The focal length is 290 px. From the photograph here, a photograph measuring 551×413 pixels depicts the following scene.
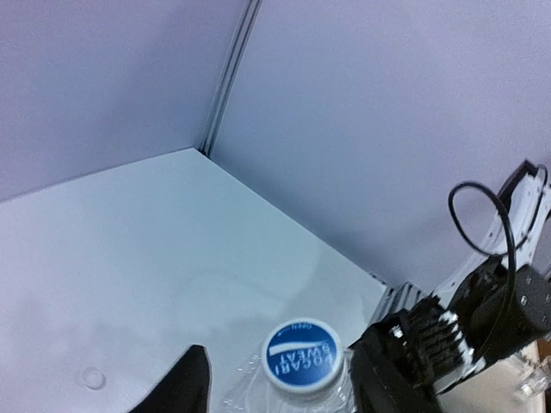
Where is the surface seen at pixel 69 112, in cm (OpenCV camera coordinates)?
(-39.9, -17.8, 47.6)

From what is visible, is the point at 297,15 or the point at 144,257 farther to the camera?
the point at 297,15

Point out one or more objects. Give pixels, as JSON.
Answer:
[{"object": "blue-topped cap", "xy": [300, 354]}]

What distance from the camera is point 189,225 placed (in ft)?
2.06

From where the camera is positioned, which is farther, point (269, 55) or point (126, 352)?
point (269, 55)

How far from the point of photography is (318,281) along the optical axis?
0.62 meters

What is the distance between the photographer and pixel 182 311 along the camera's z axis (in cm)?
45.5

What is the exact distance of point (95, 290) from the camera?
419 mm

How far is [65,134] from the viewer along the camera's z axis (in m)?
0.50

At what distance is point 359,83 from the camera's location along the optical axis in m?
0.61

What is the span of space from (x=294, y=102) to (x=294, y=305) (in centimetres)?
48.3

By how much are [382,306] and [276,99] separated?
0.58 meters

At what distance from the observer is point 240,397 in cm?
36.4

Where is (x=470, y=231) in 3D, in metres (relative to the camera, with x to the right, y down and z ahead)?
(0.464, 0.067, 0.571)

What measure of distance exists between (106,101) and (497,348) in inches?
29.04

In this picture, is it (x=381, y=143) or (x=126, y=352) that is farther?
(x=381, y=143)

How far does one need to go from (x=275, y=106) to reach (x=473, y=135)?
0.49m

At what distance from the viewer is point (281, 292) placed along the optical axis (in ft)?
1.85
